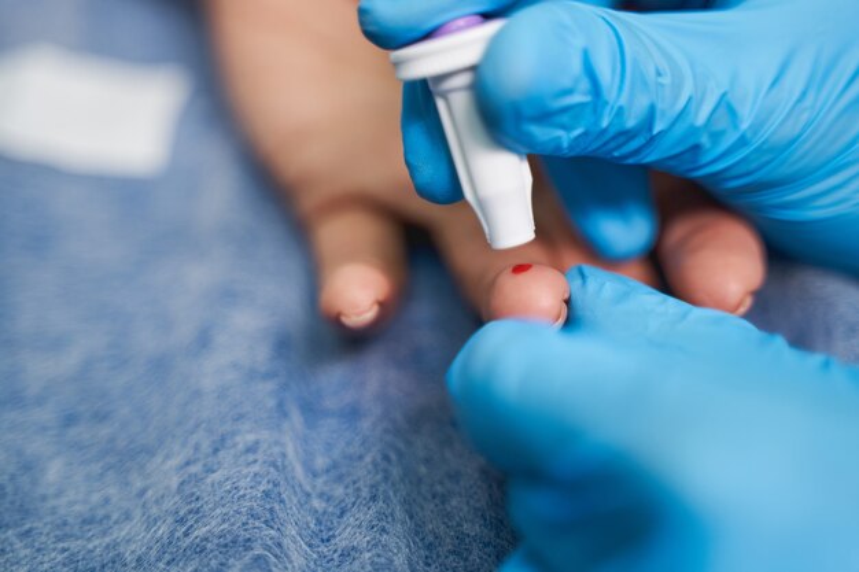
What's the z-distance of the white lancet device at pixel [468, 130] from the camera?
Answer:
The camera is 19.7cm from the white lancet device at pixel [468, 130].
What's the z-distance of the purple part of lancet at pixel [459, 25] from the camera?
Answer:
The camera is 19.9cm from the purple part of lancet at pixel [459, 25].
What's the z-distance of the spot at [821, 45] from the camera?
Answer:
The camera is 22.0cm from the spot at [821, 45].
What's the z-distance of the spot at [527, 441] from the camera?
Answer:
The camera is 18.8cm from the spot at [527, 441].
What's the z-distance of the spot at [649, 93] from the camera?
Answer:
The camera is 20.4cm from the spot at [649, 93].
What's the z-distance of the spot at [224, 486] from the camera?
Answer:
The camera is 22.7cm from the spot at [224, 486].
